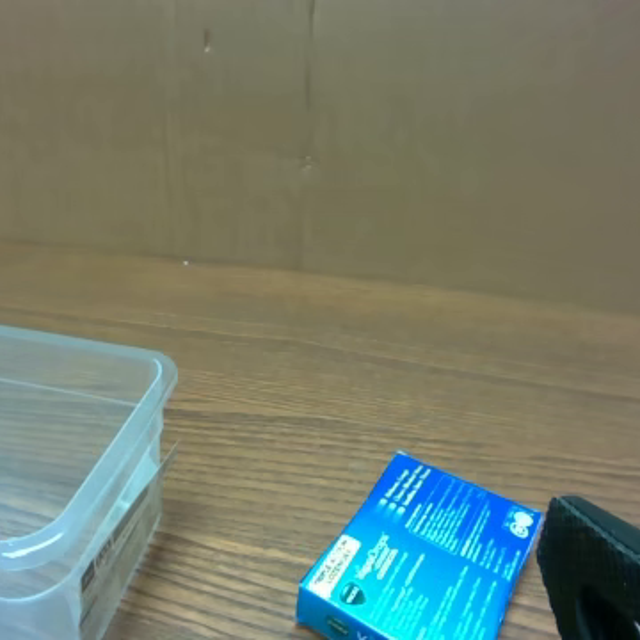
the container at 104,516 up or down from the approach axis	down
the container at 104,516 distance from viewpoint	9 inches
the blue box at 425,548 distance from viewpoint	11 inches
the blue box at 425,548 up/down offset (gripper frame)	down 6 inches
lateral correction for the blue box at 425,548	right
